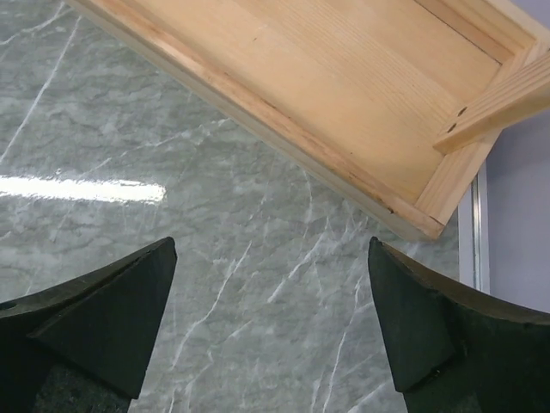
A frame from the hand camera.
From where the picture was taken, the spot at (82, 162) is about 31cm away.
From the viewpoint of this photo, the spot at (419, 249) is 33cm away.
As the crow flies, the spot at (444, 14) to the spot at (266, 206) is 27cm.
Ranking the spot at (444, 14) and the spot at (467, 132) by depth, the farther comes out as the spot at (444, 14).
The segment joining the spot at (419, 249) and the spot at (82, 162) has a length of 33cm.
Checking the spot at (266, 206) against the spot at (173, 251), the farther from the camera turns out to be the spot at (266, 206).
